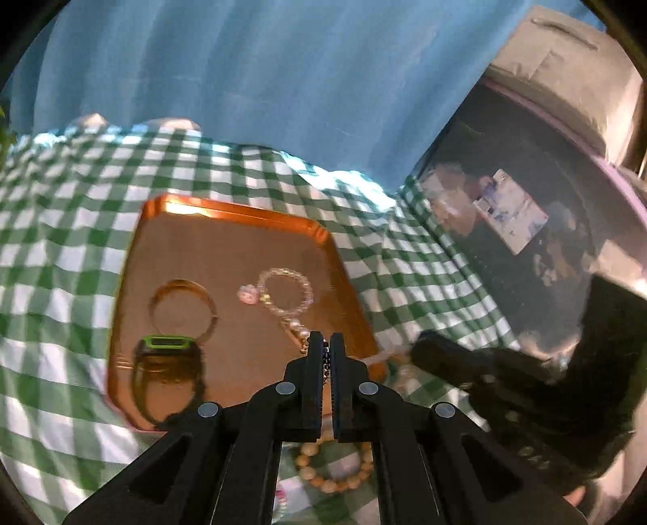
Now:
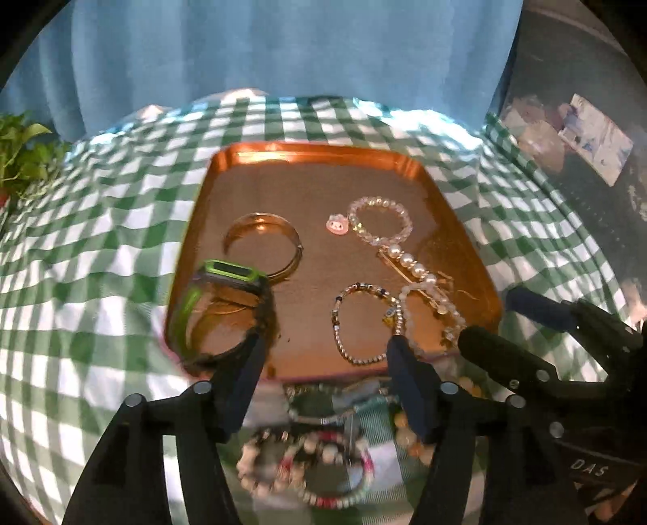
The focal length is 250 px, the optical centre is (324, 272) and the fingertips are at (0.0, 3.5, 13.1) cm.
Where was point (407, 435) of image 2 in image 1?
[308, 472]
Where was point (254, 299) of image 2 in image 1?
[186, 367]
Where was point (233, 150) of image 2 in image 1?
[162, 200]
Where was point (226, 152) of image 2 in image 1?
[156, 200]
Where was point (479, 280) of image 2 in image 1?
[367, 348]
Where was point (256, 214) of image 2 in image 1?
[180, 279]
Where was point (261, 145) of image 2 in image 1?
[188, 198]
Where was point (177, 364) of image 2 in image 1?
[122, 418]
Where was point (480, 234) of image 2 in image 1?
[374, 303]
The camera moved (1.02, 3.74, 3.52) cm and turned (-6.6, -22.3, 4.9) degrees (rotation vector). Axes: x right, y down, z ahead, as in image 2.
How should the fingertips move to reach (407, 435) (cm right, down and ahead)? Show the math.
Match in image 1: (308, 472)
Lens distortion: too large to triangulate
Depth by eye: about 12.0 cm
Right of the camera: about 5.0 cm
Down from the camera: about 9.8 cm
Offset = (right, down, depth) - fingertips = (5.0, 9.8, 12.0) - (0.0, 3.5, 13.1) = (5.0, 6.3, -1.1) cm
Between the fingers? no
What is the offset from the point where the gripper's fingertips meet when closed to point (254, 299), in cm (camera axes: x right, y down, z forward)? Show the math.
Match in image 1: (186, 367)
Lens distortion: too large to triangulate
Depth by eye: about 16.0 cm
Right of the camera = (x - centre x) * depth / focal length = (254 - 324) * 16.0 / 250 = -4.5 cm
Down from the camera = (y - centre y) * depth / focal length = (299 - 272) * 16.0 / 250 = 1.7 cm
Offset = (right, down, depth) - fingertips = (-4.5, 1.7, 16.0) - (0.0, 3.5, 13.1) = (-4.5, -1.8, 2.9) cm
Between the fingers? no
